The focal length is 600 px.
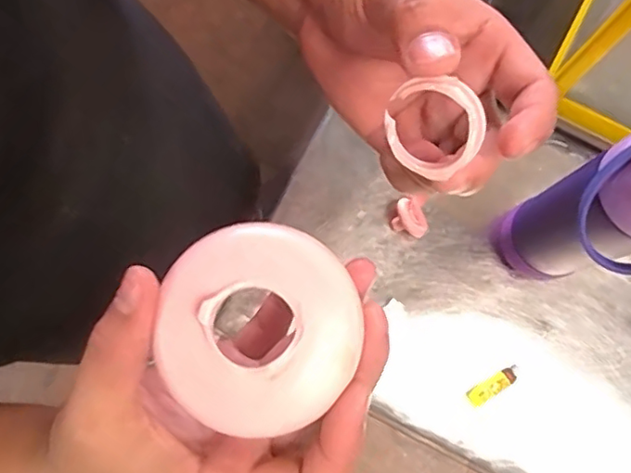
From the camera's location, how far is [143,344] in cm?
21.6

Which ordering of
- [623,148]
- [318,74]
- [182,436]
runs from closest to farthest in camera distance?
[182,436] → [318,74] → [623,148]

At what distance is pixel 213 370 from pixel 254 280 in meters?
0.04

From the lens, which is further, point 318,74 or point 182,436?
point 318,74

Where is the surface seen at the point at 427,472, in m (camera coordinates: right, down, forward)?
(0.253, 0.534, 1.346)

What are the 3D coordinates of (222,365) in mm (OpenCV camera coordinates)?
(-33, 46, 212)

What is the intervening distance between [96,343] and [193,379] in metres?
0.04

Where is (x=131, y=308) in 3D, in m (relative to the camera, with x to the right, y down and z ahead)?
(-0.066, 0.026, 0.215)

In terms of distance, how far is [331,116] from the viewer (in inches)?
25.87

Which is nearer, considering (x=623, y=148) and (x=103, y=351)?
(x=103, y=351)

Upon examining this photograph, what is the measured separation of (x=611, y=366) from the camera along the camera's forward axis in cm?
59.6

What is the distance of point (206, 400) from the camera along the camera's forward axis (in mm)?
213

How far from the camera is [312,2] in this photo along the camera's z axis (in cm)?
28.9

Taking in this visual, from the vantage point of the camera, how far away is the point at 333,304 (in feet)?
0.71

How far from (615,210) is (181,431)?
33.0 cm

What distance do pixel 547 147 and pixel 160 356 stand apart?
21.92 inches

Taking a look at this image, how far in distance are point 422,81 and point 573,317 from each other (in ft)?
1.57

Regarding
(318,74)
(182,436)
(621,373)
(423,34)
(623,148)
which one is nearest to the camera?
(423,34)

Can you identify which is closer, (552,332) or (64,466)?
(64,466)

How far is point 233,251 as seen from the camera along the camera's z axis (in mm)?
219

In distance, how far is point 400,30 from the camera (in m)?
0.21

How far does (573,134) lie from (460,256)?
7.10 inches

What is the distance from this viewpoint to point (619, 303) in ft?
2.01
